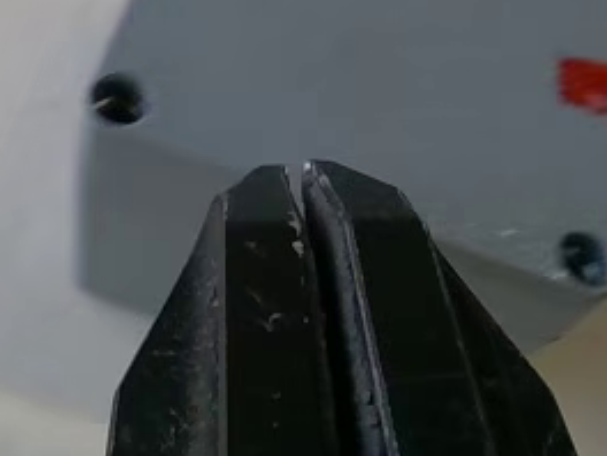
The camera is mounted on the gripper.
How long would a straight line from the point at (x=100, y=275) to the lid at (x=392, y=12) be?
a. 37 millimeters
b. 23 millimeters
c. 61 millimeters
c
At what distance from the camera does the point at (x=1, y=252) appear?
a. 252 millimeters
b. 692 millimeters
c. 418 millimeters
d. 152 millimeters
d
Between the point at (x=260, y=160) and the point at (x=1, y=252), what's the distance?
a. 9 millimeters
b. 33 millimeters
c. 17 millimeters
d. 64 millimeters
d
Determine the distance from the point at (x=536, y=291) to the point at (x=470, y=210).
13 millimeters
